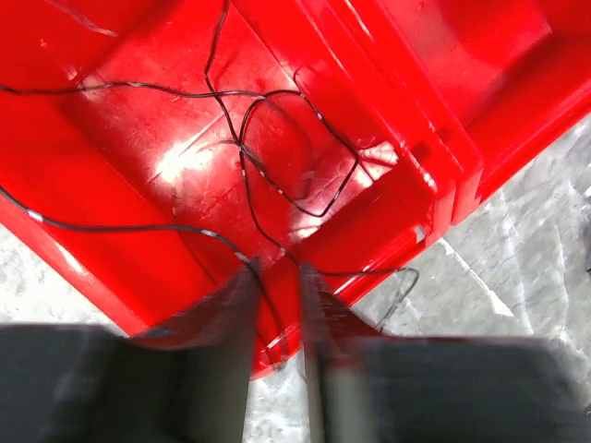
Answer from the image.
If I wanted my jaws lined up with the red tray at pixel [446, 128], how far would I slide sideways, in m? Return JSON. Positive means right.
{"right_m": 0.055}
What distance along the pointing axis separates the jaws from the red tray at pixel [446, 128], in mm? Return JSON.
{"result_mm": 17}
